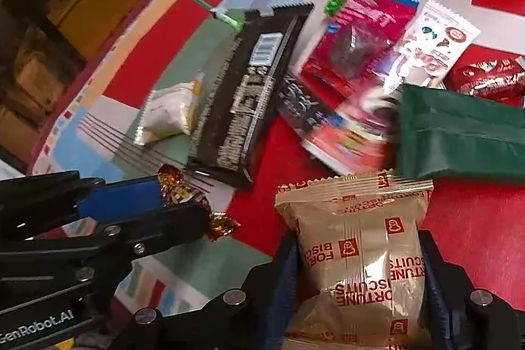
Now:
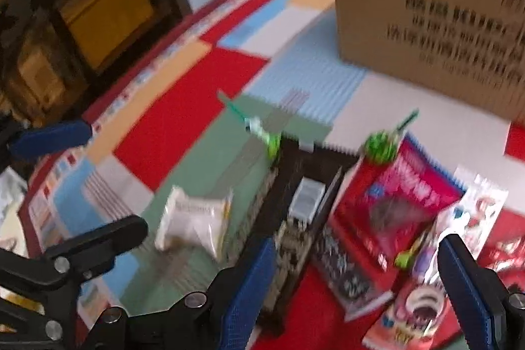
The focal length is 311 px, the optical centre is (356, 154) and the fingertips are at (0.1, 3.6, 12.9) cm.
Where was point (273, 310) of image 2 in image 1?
[238, 163]
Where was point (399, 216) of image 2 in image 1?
[359, 47]
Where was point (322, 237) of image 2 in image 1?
[285, 85]
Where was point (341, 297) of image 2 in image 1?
[304, 133]
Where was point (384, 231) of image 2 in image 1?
[348, 67]
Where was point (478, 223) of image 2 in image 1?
[446, 44]
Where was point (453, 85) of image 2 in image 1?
out of view
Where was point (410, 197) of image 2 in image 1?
[364, 20]
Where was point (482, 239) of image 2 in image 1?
[453, 58]
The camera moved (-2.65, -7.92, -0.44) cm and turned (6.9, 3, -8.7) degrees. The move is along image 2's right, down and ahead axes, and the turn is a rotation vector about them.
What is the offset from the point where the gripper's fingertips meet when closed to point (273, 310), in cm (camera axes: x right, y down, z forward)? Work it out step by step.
Same point in image 1: (238, 163)
Lens distortion: too large to triangulate
Depth ≈ 16.3 cm
Right of the camera ≈ -5.0 cm
Down from the camera ≈ 9.3 cm
From the fingertips = (right, down, depth) − fingertips = (-5.0, 9.3, 16.3) − (0.1, 3.6, 12.9) = (-5.1, 5.7, 3.4) cm
Would closing now pinch that exact spot? no
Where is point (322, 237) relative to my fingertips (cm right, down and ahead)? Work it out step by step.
Same point in image 1: (285, 85)
Lens distortion: small
With the camera's turn undone = (285, 85) rotated by (-6.9, -3, 8.7) degrees = (278, 112)
Shift in y = 112 − 237 = -125 px
Pixels from centre = 112 − 154 = -42 px
Depth = (focal length × move down − pixels from centre × move ahead) ÷ shift = (311 × (-7.92) − (-42) × (-0.44)) ÷ (-125) = (-2463.12 − 18.48) ÷ (-125) = -2481.6 ÷ (-125) = 19.9 cm
Right of the camera ≈ -2.3 cm
Down from the camera ≈ 5.4 cm
From the fingertips = (right, down, depth) − fingertips = (-2.3, 5.4, 19.9) − (0.1, 3.6, 12.9) = (-2.4, 1.8, 7.0) cm
Would closing now pinch that exact spot? no
